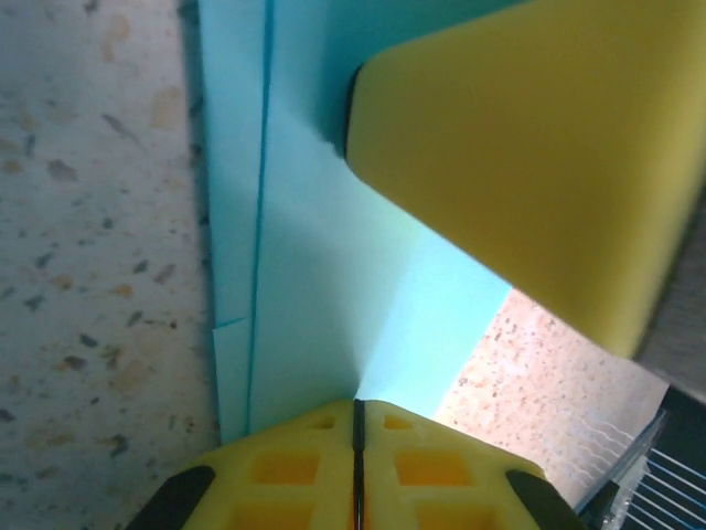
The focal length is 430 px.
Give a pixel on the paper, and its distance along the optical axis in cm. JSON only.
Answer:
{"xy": [309, 276], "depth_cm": 7.4}

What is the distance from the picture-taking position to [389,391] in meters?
0.103

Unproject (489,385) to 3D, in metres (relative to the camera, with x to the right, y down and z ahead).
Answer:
(0.046, 0.041, 0.144)

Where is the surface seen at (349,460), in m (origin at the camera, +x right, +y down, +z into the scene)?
(-0.001, 0.030, 0.066)

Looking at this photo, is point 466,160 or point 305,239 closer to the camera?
point 466,160

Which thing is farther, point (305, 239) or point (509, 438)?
point (509, 438)

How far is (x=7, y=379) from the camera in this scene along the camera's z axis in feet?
0.163

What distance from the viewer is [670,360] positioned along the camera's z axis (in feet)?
0.127

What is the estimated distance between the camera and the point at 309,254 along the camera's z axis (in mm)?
73

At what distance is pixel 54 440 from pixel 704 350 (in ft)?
0.243

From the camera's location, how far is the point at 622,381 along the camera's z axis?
300mm

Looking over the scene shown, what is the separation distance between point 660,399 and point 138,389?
1.950 ft

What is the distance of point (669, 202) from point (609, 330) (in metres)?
0.012

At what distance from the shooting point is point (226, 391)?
0.071 metres

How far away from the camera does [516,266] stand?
4.3cm

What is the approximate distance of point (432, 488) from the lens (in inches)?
2.28
